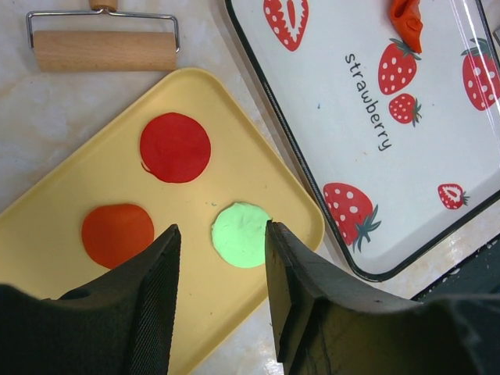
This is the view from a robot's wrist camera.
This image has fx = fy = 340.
<question>Should the TCP slide left or right to align with the red disc located at (x=174, y=144)?</question>
<answer>Left.</answer>
<question>What is the distance between the camera and the red disc located at (x=174, y=144)?</question>
<answer>Approximately 30.0 centimetres.</answer>
